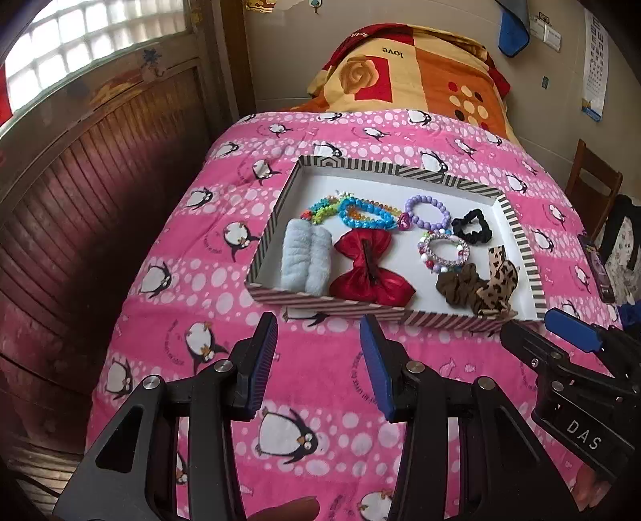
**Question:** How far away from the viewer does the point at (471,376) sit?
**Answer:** About 189 millimetres

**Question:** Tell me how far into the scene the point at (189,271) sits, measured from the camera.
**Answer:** About 266 millimetres

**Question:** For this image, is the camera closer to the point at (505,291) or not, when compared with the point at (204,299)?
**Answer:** Yep

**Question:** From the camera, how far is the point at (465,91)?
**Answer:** About 432 millimetres

